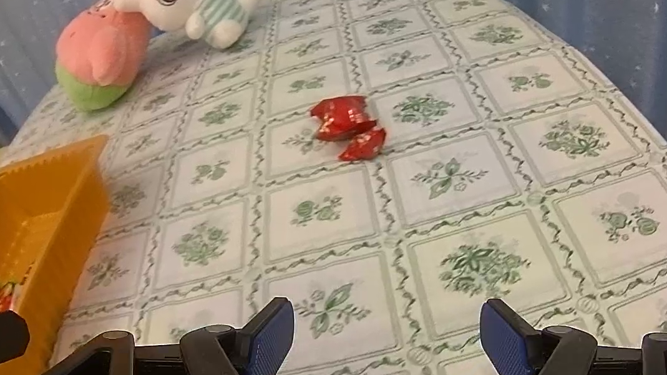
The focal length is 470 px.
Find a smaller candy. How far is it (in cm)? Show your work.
Position in the image: (365, 145)
Opposite edges: (338, 158), (386, 136)
Apparent size = sqrt((386 - 338)^2 + (158 - 136)^2) = 53 px
Actual size ≈ 4.3 cm
Distance from the camera = focal length * actual size / apparent size = 470 * 4.3 / 53 = 38.1 cm
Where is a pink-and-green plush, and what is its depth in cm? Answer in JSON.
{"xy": [102, 47], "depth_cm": 49.5}
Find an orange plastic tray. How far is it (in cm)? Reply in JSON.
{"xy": [39, 210], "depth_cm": 43.5}
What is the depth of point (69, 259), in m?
0.34
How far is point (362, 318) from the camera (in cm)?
27.7
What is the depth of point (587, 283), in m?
0.26
